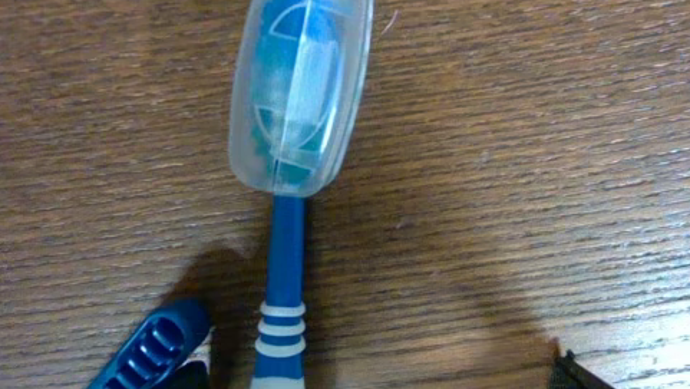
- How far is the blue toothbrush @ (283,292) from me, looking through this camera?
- The depth is 8.8 centimetres.
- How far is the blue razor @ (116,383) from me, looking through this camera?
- The depth is 10.0 centimetres.
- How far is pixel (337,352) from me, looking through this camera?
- The depth is 9.6 centimetres.
